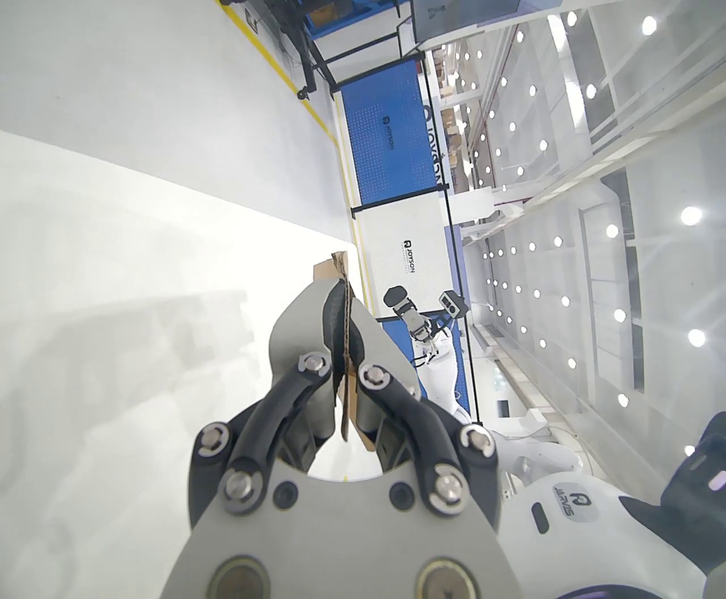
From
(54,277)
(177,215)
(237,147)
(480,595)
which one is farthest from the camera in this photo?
(237,147)

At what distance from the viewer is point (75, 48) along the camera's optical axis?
67.9cm

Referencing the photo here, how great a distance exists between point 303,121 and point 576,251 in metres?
4.810

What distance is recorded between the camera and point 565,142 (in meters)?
3.752

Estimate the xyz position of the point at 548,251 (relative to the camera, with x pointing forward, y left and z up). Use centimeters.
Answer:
(515.6, -394.4, 102.4)

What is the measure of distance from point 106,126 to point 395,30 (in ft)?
10.023

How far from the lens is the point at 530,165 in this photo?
4.746m

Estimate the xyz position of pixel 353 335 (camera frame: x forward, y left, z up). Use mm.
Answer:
(113, -3, -13)

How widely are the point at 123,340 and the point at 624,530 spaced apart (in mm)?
733

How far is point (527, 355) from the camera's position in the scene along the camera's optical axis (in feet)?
19.973

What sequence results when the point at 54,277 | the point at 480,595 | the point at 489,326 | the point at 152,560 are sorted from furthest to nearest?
the point at 489,326
the point at 152,560
the point at 54,277
the point at 480,595

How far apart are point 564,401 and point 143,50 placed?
6935 mm

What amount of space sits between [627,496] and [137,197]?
869 millimetres

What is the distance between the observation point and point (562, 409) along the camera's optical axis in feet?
16.287

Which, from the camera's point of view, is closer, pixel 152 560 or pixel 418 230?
pixel 152 560

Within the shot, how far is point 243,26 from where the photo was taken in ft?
5.183

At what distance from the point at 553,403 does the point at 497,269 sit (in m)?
3.297

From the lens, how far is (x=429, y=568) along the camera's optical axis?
0.150 feet

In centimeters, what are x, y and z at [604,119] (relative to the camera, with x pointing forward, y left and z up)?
(314.0, -327.8, 235.0)

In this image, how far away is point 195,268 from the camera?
288mm

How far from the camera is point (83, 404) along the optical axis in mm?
169

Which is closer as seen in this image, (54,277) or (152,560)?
(54,277)

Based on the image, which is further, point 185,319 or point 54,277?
point 185,319
